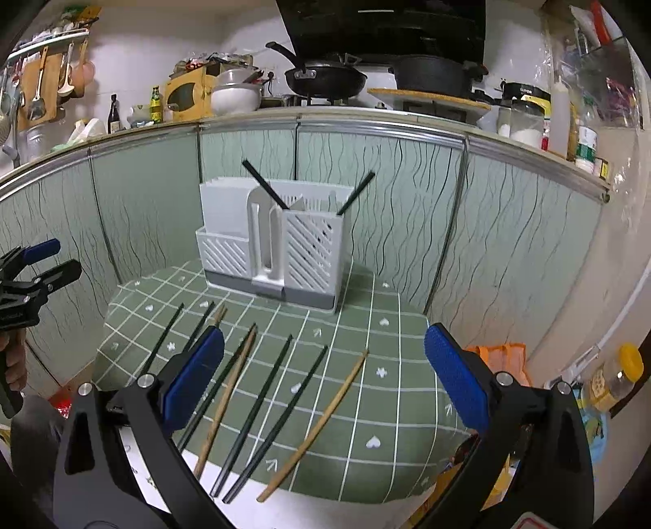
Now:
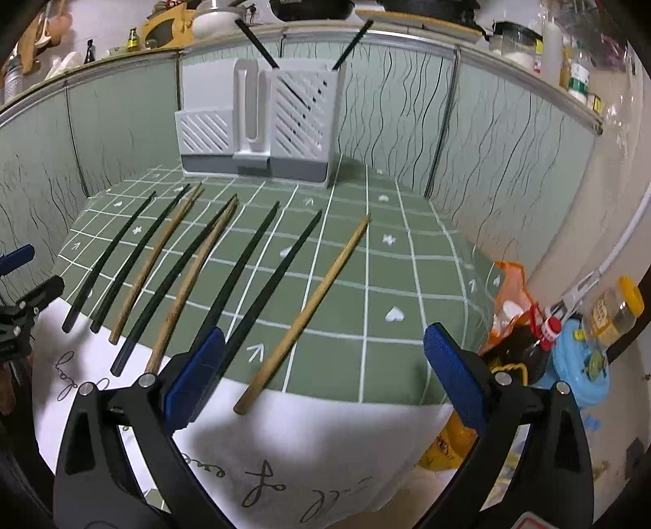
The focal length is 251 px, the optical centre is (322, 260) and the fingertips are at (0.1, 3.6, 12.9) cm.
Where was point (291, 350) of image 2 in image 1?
[296, 465]
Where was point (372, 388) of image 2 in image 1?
[349, 492]
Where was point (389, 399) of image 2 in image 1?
[361, 500]
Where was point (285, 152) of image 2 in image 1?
[297, 284]
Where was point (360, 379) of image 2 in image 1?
[341, 486]
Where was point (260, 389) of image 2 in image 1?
[274, 488]
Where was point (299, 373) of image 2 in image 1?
[301, 479]
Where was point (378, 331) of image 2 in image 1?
[358, 455]
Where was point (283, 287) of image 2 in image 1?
[292, 419]
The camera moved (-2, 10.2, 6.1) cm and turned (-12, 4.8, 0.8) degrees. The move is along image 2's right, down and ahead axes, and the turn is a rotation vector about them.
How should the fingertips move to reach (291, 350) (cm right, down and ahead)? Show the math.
In image 1: (296, 465)
Lens distortion: too large to triangulate
Estimated depth ≈ 16.4 cm
Right of the camera ≈ -2.1 cm
Down from the camera ≈ 6.2 cm
From the fingertips = (right, down, depth) - fingertips = (-2.1, 6.2, 16.4) - (0.1, 3.6, 12.9) = (-2.2, 2.6, 3.5) cm
Between the fingers? no
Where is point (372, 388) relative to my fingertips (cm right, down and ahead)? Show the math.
In image 1: (349, 492)
Lens distortion: too large to triangulate
Estimated depth ≈ 14.5 cm
Right of the camera ≈ 3.2 cm
Down from the camera ≈ 8.4 cm
From the fingertips = (right, down, depth) - fingertips = (3.2, 8.4, 14.5) - (0.1, 3.6, 12.9) = (3.1, 4.8, 1.6) cm
Between the fingers? no
